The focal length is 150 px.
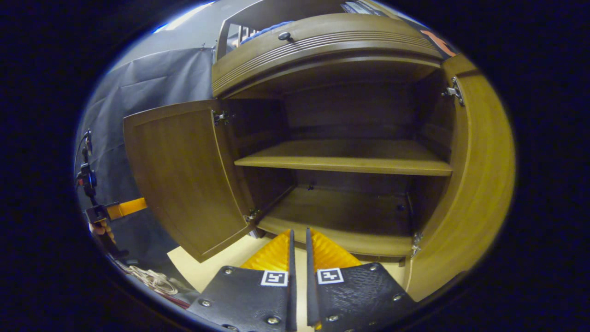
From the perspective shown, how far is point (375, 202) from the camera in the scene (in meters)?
0.498

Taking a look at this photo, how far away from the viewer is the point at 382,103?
372 mm

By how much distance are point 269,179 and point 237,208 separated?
169 millimetres

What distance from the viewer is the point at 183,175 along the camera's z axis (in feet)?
0.856

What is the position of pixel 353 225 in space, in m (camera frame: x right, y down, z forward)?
(0.185, 0.201, 0.410)

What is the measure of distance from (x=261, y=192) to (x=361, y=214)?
0.357m

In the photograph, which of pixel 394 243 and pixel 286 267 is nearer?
pixel 286 267

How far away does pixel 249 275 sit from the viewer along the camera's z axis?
62mm

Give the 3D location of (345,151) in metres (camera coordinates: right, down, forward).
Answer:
(0.109, -0.045, 0.303)

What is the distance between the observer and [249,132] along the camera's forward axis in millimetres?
416

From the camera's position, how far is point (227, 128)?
0.349 meters

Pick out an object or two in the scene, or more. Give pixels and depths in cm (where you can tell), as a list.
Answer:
- bottom board (341, 212): 48.8 cm
- shoe cabinet (322, 46)

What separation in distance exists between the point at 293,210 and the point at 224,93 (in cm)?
48.9

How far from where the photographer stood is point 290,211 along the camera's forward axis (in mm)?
524

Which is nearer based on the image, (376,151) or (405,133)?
(376,151)

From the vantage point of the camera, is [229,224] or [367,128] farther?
[367,128]

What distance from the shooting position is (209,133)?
1.014 feet

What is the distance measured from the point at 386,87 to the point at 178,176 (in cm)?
64.4
